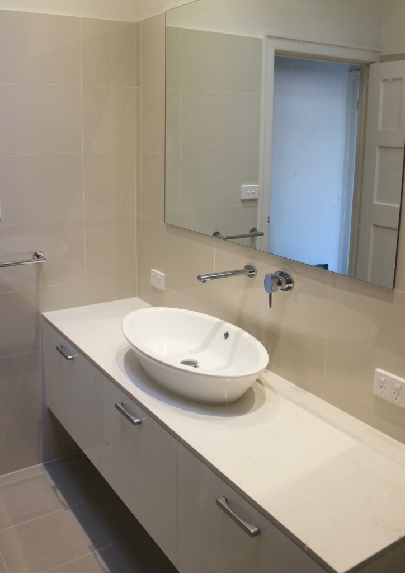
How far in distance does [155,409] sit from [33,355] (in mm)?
1073

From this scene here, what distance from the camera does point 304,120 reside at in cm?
170

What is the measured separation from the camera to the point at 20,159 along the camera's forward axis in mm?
2361

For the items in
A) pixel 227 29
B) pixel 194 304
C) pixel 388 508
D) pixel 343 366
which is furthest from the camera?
pixel 194 304

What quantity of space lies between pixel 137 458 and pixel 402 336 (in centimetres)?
92

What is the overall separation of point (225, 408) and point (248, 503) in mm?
427

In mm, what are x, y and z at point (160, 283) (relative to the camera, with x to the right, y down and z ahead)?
(-188, -14, 2584)

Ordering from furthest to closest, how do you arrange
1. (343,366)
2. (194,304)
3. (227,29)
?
(194,304) → (227,29) → (343,366)

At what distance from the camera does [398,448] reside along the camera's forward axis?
1536 mm

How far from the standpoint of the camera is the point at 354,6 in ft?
4.89

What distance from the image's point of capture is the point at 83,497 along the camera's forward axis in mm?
2555

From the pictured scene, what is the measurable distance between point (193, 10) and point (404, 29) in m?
1.01

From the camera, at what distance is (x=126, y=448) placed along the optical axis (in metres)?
1.93

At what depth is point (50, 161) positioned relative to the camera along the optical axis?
2.43 m

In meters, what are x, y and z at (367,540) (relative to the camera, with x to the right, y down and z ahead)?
(0.34, 0.53, 1.21)

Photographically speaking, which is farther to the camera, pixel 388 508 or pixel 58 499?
pixel 58 499

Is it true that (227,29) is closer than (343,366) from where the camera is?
No

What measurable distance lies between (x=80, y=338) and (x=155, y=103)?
1027 mm

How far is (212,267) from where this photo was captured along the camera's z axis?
223cm

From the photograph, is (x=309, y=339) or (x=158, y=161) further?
(x=158, y=161)

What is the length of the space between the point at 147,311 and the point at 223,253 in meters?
0.36

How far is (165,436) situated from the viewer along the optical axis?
5.44 feet

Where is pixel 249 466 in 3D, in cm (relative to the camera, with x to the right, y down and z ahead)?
(12, 45, 145)
